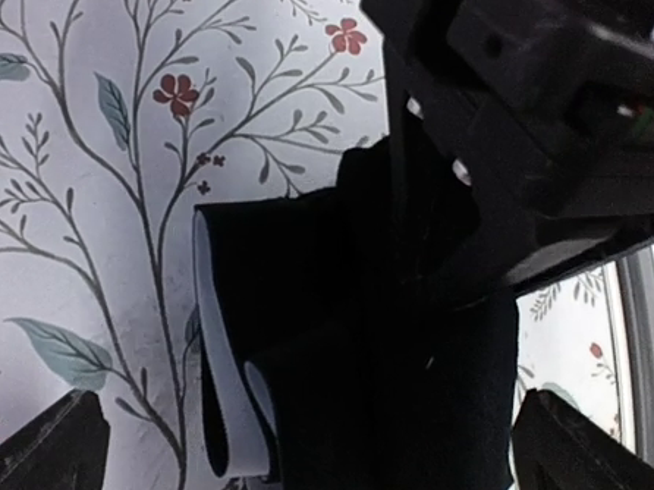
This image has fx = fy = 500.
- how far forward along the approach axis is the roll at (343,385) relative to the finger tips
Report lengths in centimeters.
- 2.1 centimeters.
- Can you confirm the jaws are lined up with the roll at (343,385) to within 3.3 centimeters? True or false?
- True.
